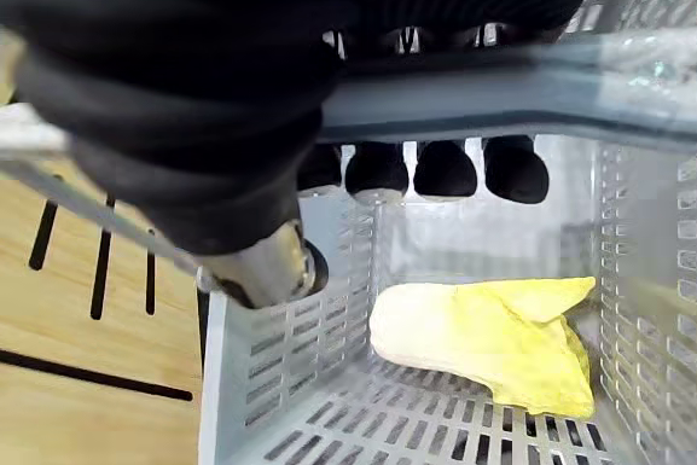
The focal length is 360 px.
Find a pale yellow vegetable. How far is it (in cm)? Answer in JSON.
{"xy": [465, 330], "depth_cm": 30.5}
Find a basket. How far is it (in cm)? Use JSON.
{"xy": [269, 372], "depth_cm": 24.2}
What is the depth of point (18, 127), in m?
0.073
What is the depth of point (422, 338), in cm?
31.7
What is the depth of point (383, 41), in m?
0.070
